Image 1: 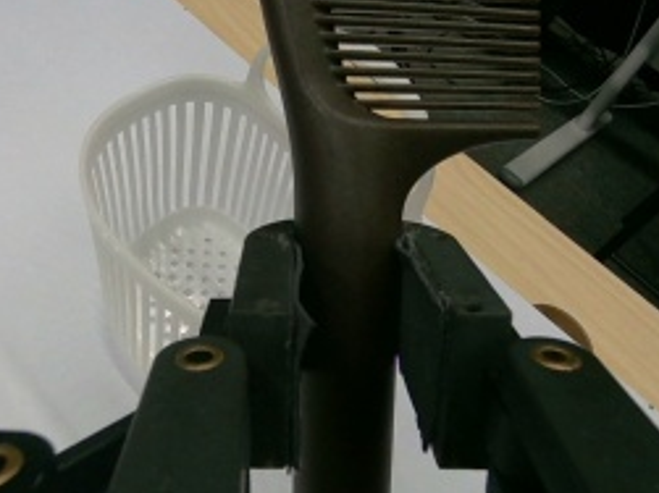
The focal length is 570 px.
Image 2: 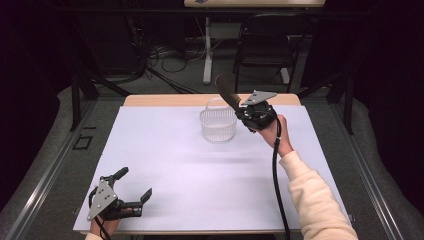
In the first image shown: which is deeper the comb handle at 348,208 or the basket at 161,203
the basket

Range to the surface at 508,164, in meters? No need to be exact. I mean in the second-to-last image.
1.45 m

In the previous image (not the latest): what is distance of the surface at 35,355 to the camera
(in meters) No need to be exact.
0.25 m

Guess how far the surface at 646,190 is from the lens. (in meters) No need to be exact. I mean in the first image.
1.52 m

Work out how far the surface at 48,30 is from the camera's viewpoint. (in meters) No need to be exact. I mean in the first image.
0.37 m

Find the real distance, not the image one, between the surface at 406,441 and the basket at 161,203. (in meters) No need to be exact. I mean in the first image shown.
0.16 m

